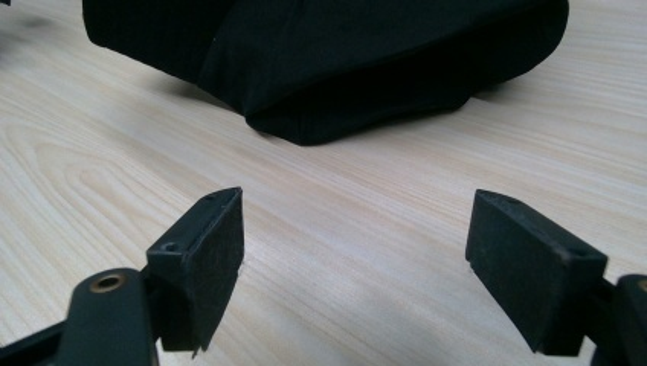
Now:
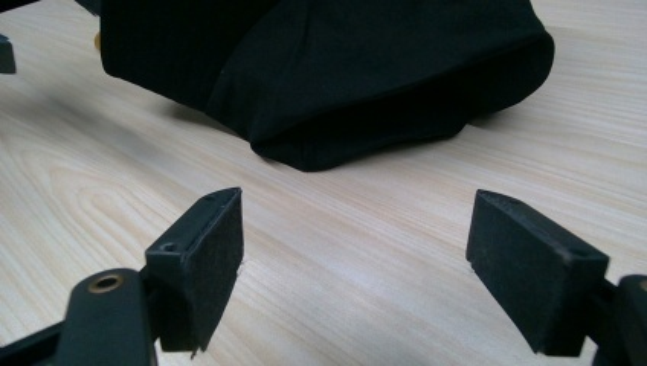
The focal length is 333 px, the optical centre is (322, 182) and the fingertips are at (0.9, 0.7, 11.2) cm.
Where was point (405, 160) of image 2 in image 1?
[406, 134]
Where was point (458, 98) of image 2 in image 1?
[463, 68]
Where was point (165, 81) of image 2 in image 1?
[154, 51]
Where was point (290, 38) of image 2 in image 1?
[286, 2]
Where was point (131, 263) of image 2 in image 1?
[122, 239]
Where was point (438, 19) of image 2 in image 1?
out of view
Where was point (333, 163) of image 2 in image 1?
[331, 137]
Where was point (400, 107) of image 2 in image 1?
[402, 78]
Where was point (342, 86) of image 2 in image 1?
[341, 52]
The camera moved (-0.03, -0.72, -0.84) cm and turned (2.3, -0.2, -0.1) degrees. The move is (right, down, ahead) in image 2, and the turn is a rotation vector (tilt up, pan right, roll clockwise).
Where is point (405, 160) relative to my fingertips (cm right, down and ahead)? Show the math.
In image 1: (406, 134)
Lens distortion: small, but the parallax is too slight for a reliable depth
Depth ≈ 20.4 cm
Right of the camera = (x - centre x) · depth / focal length = (405 - 322) · 20.4 / 333 = 5.1 cm
Down from the camera = (y - centre y) · depth / focal length = (160 - 182) · 20.4 / 333 = -1.3 cm
Offset = (right, down, depth) - fingertips = (5.1, -1.3, 20.4) - (0.9, 0.7, 11.2) = (4.2, -2.0, 9.2) cm
If I closed now, would that point be between the fingertips? no
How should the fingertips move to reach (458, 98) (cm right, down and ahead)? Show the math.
In image 1: (463, 68)
Lens distortion: small
Corrected for the turn = (463, 68) rotated by (-2.3, 0.2, 0.1) degrees = (463, 83)
Parallax in y = 83 - 98 = -15 px
Pixels from centre = 83 - 182 = -99 px
Depth = (focal length · move down - pixels from centre · move ahead) / parallax = (333 · (-0.72) - (-99) · (-0.84)) / (-15) = (-239.76 - 83.16) / (-15) = -322.92 / (-15) = 21.5 cm
Right of the camera = (x - centre x) · depth / focal length = (458 - 322) · 21.5 / 333 = 8.8 cm
Down from the camera = (y - centre y) · depth / focal length = (98 - 182) · 21.5 / 333 = -5.4 cm
Offset = (right, down, depth) - fingertips = (8.8, -5.4, 21.5) - (0.9, 0.7, 11.2) = (7.9, -6.1, 10.3) cm
If I closed now, would that point be between the fingertips? no
